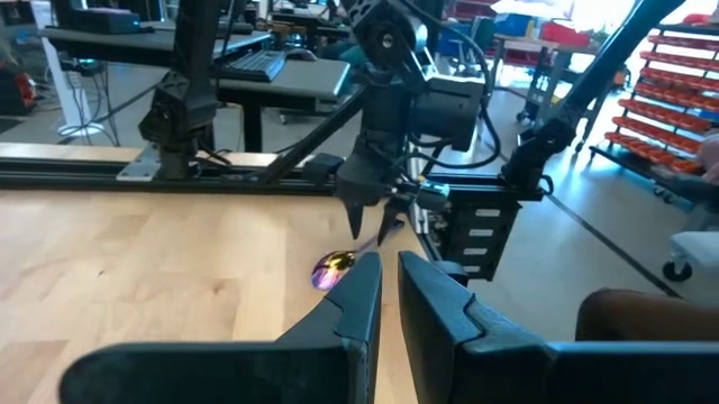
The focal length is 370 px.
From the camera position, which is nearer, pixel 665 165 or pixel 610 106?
pixel 665 165

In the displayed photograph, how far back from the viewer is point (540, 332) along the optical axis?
1.52 m

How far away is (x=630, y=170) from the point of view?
312.2cm

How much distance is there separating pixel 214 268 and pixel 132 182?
24.8cm

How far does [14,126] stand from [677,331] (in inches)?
163.59

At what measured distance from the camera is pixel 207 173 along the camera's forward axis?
2.009ft

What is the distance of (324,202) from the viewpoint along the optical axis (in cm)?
61.1

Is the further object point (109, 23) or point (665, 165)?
point (665, 165)

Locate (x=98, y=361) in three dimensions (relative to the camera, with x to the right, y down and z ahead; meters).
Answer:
(-0.025, 0.015, 0.035)

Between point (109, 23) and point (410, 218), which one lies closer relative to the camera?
point (410, 218)

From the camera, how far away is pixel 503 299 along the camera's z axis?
1.70m

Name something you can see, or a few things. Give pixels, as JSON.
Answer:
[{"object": "purple-gold spoon bowl", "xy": [333, 269]}]

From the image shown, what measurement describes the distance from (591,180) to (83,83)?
4258mm

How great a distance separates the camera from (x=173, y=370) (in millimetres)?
35

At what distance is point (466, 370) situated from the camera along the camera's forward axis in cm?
6.2

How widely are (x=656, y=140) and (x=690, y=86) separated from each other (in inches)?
17.65

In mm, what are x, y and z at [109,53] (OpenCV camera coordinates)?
(-685, -413, 974)

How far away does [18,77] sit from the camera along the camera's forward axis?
3071mm
